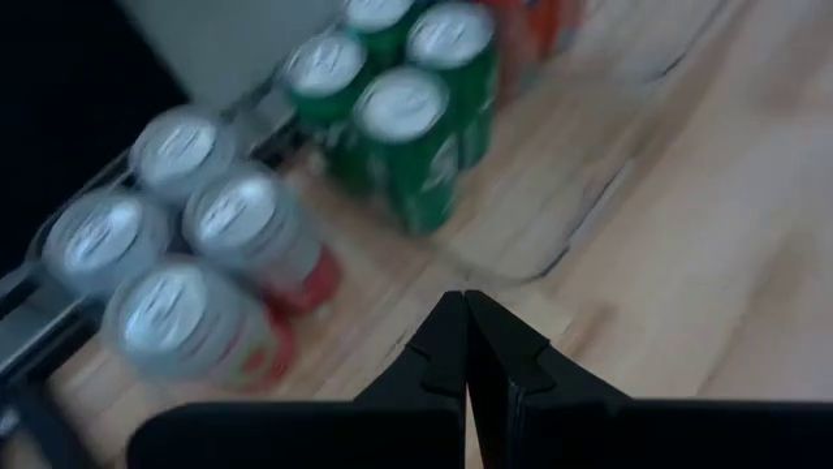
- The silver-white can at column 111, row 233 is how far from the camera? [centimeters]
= 24.2
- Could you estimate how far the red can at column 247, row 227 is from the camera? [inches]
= 9.4
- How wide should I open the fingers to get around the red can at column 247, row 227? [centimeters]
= 5.4
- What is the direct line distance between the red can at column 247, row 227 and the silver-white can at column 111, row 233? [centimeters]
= 8.2
